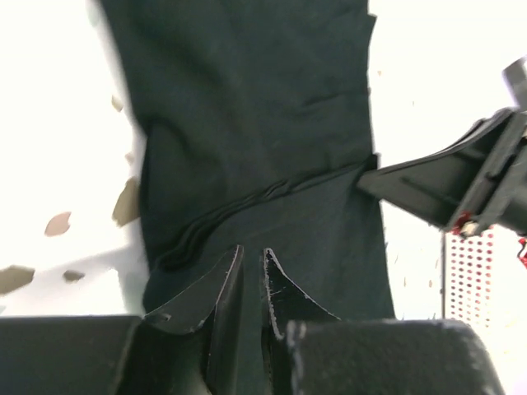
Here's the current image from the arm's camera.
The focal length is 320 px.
Operator: What is the remaining forward travel for the fingers to reach the black cloth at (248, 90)? A rough figure will do. Write numbers in words.
Robot: Ten centimetres.
